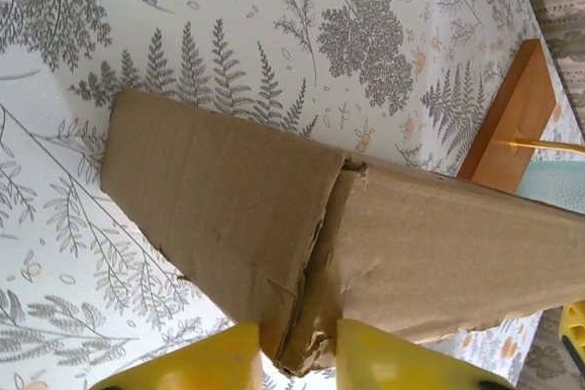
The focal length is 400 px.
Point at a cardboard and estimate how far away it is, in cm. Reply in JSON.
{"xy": [300, 232], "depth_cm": 9.2}
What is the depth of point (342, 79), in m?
0.29
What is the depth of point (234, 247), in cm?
11.0
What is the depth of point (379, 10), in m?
0.30
